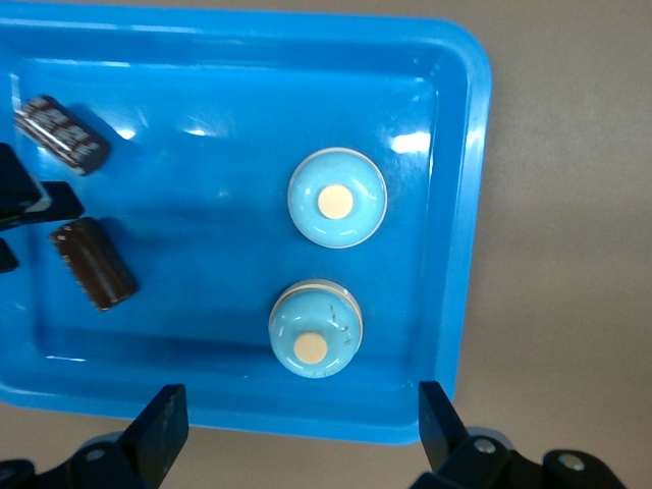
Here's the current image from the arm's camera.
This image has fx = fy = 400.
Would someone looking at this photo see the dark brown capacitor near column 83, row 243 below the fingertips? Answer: no
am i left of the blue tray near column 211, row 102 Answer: no
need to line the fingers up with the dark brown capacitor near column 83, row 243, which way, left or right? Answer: left
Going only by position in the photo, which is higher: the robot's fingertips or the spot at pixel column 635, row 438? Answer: the robot's fingertips
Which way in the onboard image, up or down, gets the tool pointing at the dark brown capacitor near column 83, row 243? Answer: up
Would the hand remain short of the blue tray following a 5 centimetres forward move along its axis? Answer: yes
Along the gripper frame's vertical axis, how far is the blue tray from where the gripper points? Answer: 14.3 centimetres up
